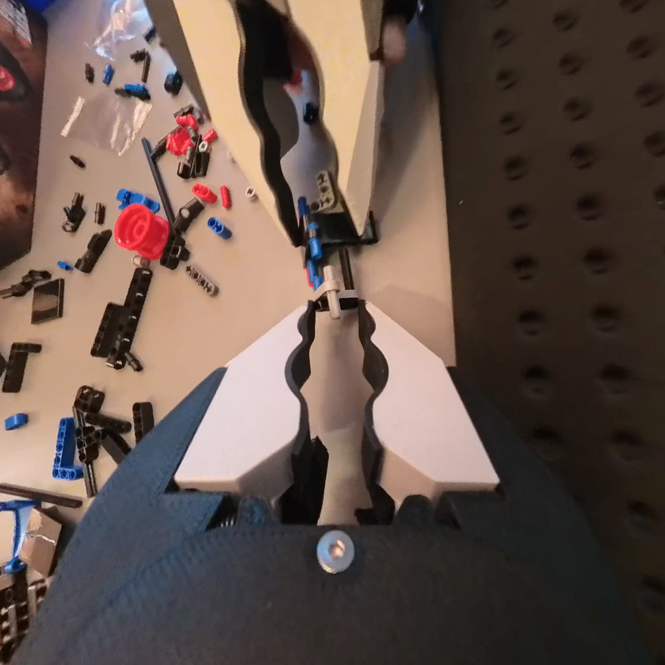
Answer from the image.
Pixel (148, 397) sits 20.1 cm from the camera.
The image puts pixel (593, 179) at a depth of 11.6 cm.
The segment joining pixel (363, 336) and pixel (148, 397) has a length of 15.8 cm.
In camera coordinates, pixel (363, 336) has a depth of 12.4 cm.
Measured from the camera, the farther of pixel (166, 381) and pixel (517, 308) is pixel (166, 381).
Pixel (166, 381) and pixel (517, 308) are 19.9 cm apart.
